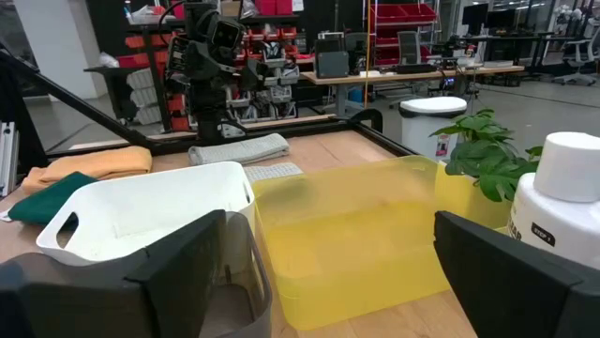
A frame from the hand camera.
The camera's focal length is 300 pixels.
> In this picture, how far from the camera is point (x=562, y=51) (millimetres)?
4381 mm
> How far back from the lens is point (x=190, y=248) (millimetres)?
79 mm
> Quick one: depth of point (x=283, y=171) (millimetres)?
566 mm
